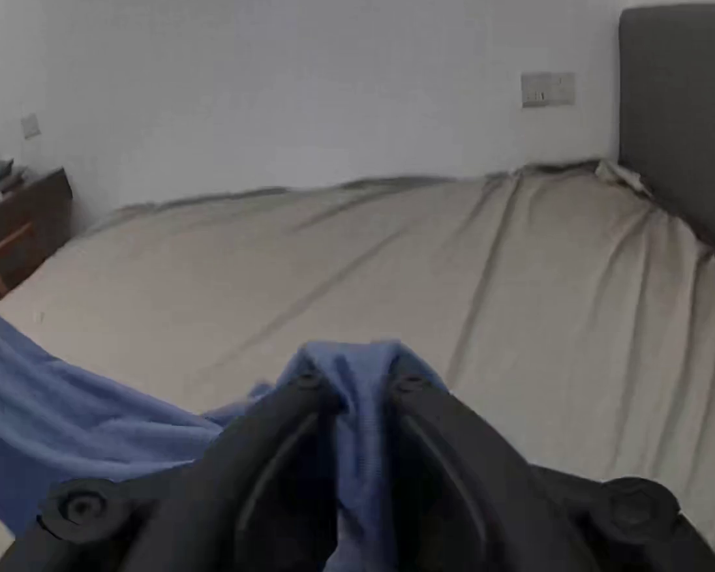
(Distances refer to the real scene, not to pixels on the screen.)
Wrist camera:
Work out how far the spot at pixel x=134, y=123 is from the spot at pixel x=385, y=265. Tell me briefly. Estimated: 44.6 in.
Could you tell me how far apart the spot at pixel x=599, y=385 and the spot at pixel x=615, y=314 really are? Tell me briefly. Roughly 6.0 in.
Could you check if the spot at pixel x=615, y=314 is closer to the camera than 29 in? Yes
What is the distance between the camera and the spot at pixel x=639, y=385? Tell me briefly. The spot at pixel x=639, y=385 sits about 15.9 in away.
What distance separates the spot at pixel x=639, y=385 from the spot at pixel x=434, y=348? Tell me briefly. Straight line: 12.1 in.
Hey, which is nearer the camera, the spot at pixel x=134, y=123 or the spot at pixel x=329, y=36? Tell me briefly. The spot at pixel x=329, y=36 is in front.
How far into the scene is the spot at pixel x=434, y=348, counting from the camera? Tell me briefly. Depth: 21.9 in.
